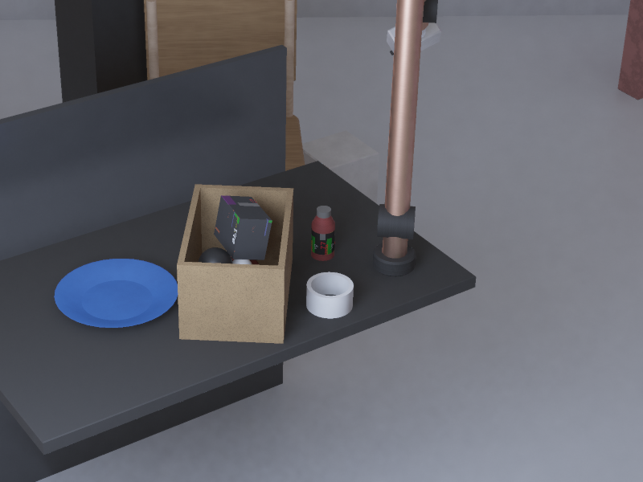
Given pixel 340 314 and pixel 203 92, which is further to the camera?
pixel 203 92

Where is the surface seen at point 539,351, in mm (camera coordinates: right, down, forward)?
(605, 307, 4126)

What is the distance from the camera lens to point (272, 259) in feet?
10.143

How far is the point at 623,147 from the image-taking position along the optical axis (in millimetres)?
5144

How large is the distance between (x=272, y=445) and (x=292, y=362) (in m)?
0.352

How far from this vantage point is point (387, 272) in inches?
120.04

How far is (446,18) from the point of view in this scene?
6036mm

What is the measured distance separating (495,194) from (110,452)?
67.39 inches

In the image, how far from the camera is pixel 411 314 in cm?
426.3

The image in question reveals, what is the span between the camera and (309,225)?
321.7 cm

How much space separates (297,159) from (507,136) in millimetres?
1335

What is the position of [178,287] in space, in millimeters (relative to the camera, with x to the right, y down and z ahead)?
(-268, 88, 2791)

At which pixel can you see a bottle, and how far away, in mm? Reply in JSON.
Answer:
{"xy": [323, 234], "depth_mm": 3065}

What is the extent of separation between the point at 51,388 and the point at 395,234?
760mm

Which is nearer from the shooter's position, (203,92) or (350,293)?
(350,293)

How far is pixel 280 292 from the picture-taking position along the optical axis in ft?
9.141

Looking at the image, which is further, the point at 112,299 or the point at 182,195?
the point at 182,195

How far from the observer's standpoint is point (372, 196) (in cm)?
464.9
